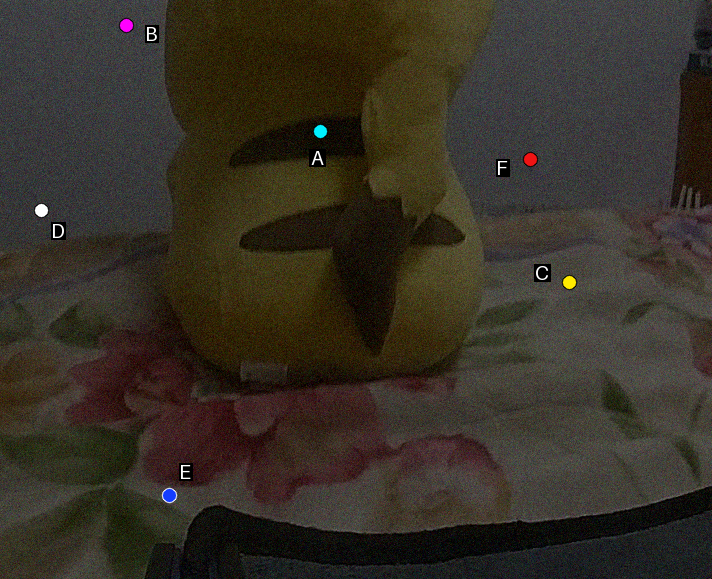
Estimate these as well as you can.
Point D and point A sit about 1053 millimetres from each other.
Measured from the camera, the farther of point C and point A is point C.
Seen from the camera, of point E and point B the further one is point B.
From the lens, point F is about 1620 millimetres away.
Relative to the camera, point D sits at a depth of 1312 millimetres.
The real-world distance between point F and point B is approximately 921 millimetres.
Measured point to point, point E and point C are 465 millimetres apart.
